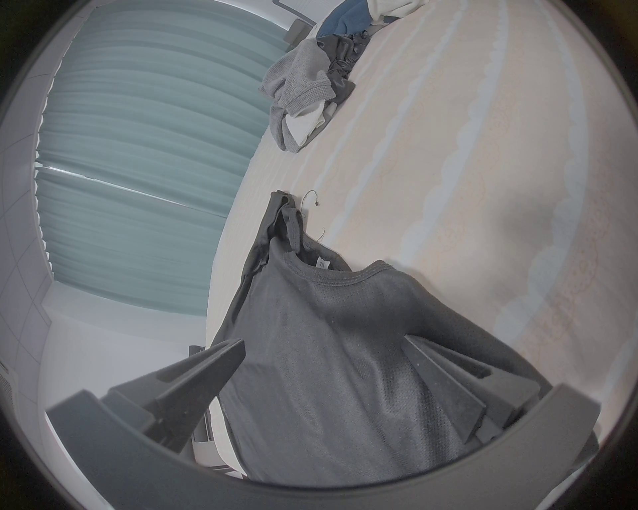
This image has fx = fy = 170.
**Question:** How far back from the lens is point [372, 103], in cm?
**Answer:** 16 cm.

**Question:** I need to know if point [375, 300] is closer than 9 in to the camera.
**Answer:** Yes.

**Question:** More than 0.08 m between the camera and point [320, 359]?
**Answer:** Yes.

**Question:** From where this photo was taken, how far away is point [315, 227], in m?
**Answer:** 0.19 m.

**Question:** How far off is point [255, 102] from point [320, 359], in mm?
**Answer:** 1598 mm.

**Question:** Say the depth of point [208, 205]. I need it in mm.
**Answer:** 1356 mm.

